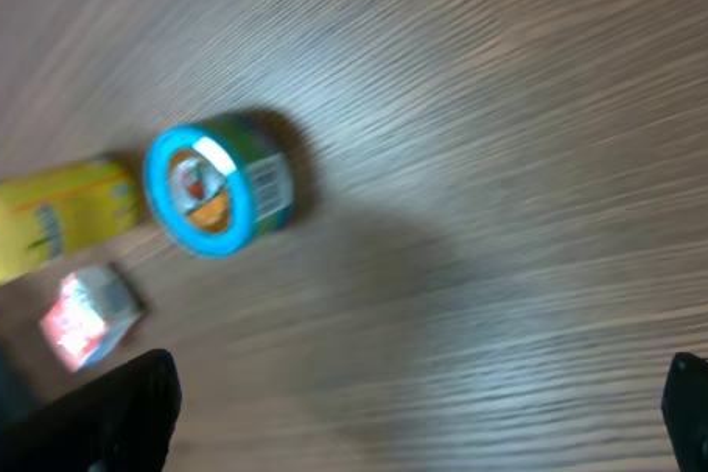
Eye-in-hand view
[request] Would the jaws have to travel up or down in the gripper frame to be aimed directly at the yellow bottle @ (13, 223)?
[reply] down
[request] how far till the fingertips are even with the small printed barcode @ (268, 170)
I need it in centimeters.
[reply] 16.6 cm
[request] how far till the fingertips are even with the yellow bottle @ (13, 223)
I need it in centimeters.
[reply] 16.6 cm
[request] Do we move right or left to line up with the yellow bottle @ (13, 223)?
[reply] left
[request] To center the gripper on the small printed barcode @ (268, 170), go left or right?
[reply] left
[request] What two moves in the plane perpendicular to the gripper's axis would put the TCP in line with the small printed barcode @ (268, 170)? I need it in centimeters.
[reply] left 7.9 cm, down 2.7 cm
